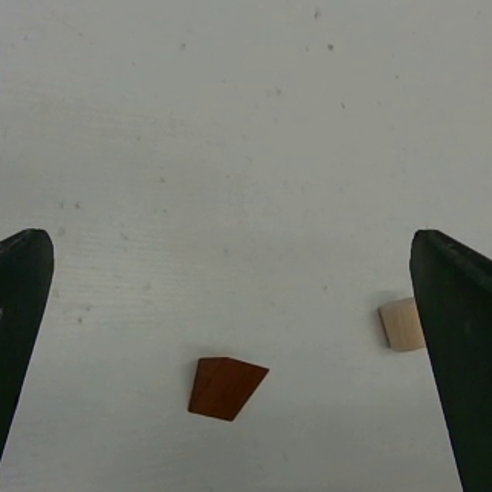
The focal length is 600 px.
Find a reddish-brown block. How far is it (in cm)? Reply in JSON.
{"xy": [226, 382], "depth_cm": 32.3}
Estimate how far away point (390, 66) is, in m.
0.494
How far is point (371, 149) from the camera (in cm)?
45.7
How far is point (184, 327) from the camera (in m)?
0.335
